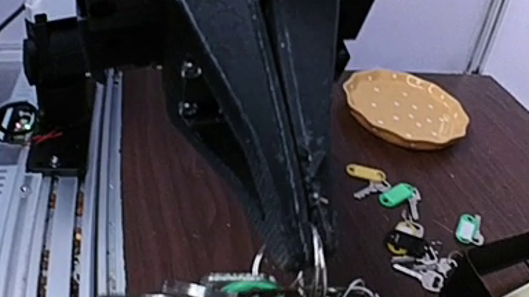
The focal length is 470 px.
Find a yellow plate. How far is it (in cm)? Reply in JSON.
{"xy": [404, 106], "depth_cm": 69.5}
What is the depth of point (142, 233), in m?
0.43
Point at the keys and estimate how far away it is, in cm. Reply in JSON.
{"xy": [396, 197], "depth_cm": 52.6}
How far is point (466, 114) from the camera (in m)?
0.73
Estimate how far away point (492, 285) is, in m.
0.43
